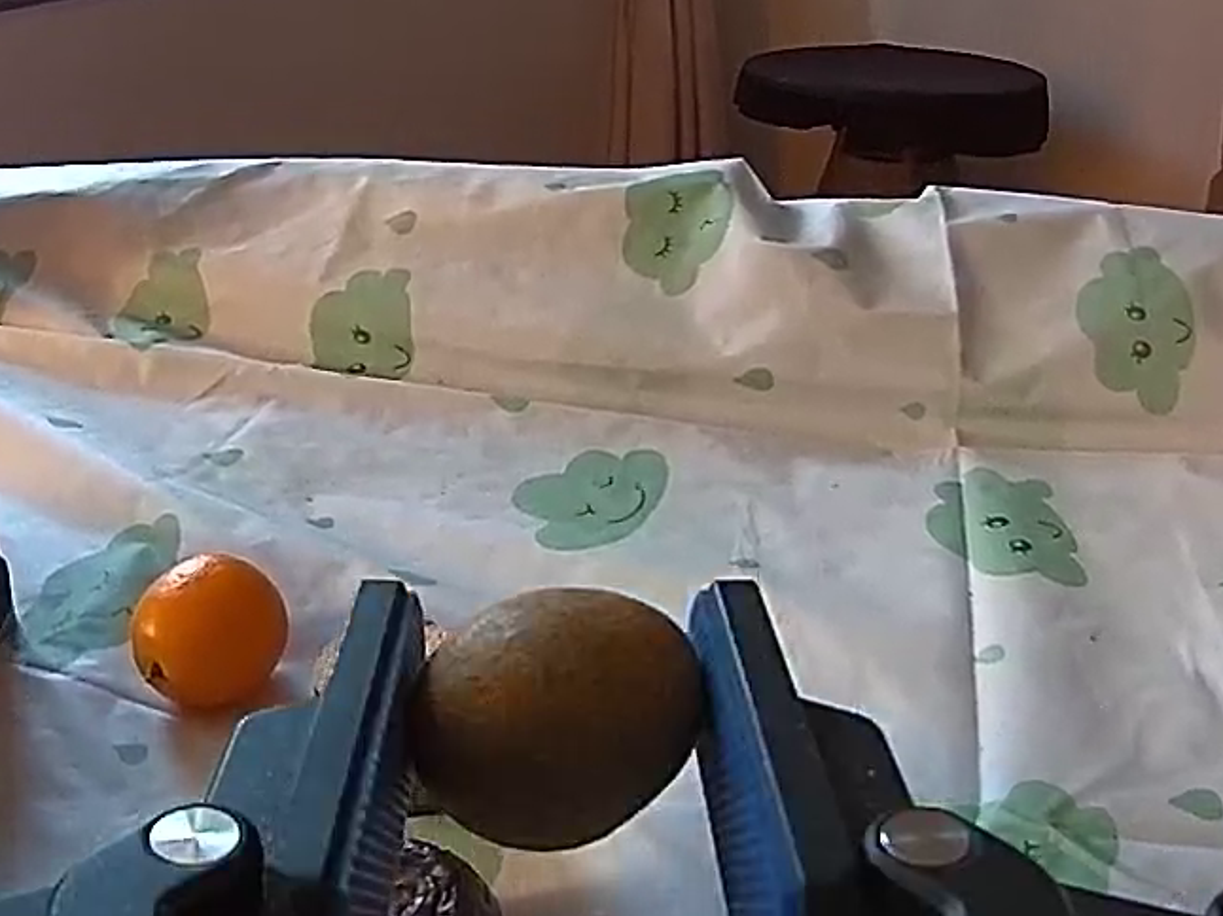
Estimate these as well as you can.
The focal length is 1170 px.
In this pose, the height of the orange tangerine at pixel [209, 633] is 2.8 centimeters.
